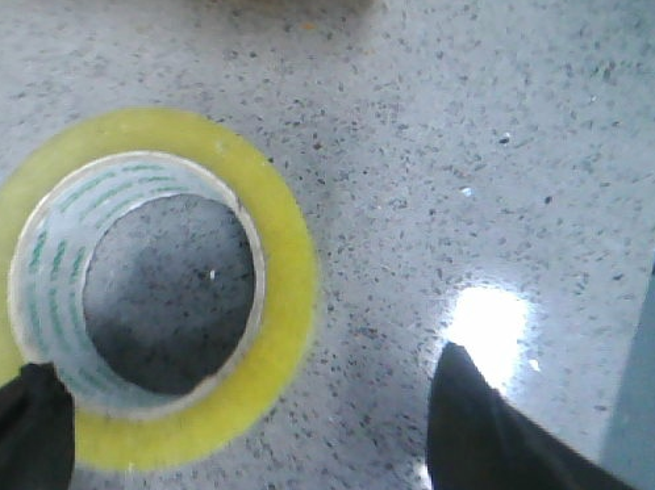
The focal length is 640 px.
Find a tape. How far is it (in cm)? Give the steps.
Location: (125, 158)
Edges: (17, 169), (273, 399)
Apparent span = sqrt((273 - 17)^2 + (399 - 169)^2) = 344 px
Actual span: about 11.1 cm
Distance = focal length * actual span / apparent span = 640 * 11.1 / 344 = 20.7 cm
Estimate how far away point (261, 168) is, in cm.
19.7
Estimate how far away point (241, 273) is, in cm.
24.3
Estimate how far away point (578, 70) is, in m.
0.232
